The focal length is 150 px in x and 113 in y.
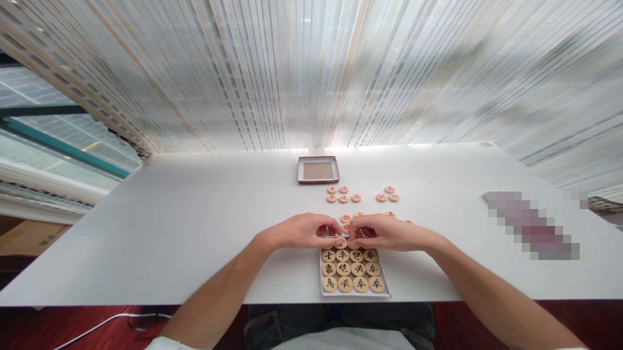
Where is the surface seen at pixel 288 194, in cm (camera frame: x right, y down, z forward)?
(-6.4, 7.4, 40.1)

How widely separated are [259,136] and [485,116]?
69.8cm

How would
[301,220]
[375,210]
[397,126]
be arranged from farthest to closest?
[397,126]
[375,210]
[301,220]

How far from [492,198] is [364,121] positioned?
0.407 metres

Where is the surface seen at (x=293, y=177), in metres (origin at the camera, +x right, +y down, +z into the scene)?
(-0.055, 0.016, 0.433)

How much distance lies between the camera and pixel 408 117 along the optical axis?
0.445 metres

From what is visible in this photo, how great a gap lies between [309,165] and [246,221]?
0.267 m

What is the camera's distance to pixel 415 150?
1.748ft

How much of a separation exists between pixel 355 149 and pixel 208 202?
0.498m

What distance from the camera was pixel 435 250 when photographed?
230 millimetres

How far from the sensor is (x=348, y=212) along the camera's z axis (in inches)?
14.34

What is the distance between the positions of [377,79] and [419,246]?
0.427m

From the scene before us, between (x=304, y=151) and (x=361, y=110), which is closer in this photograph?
(x=361, y=110)

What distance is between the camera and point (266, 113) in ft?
1.333

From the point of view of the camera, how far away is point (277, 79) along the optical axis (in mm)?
323

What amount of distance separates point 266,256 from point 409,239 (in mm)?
231

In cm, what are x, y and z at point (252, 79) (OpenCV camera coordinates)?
(-12.7, -26.6, 32.2)

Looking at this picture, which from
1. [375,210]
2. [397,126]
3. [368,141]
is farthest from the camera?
[368,141]

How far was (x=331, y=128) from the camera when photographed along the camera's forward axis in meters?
0.463

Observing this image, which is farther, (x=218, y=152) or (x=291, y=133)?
(x=218, y=152)

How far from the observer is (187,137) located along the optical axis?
0.500m

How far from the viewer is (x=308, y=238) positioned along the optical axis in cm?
26.4

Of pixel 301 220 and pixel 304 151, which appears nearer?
pixel 301 220
